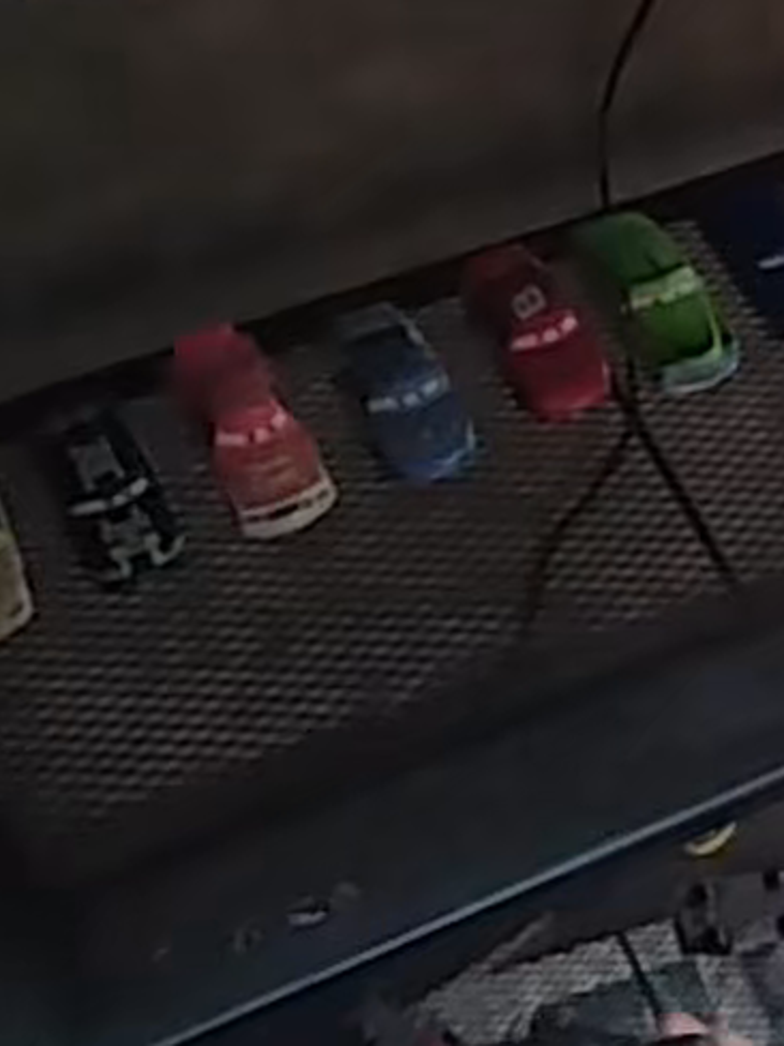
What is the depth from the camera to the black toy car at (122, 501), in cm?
57.5
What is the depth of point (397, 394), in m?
0.60
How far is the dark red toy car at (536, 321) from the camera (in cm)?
62.7
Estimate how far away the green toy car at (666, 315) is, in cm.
63.0
